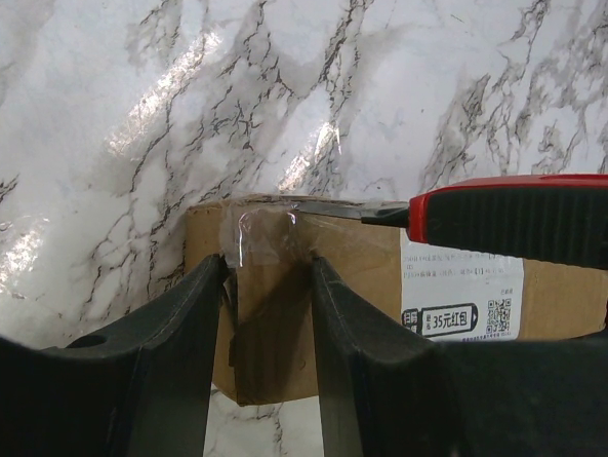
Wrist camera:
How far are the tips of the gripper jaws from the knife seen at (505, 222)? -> Approx. 8.4 centimetres
